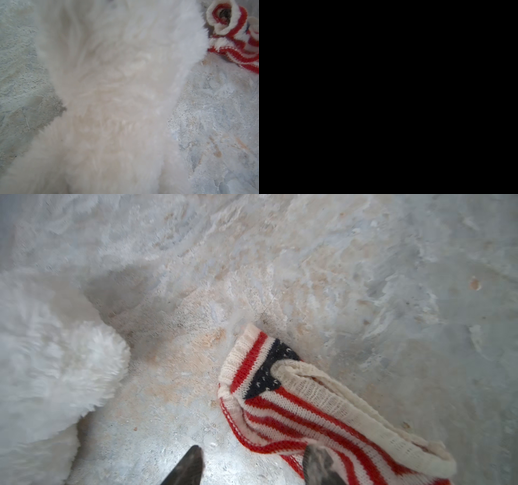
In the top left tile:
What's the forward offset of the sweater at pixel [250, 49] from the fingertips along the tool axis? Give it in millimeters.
approx. 114 millimeters
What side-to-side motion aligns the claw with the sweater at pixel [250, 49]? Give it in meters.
right 0.182 meters
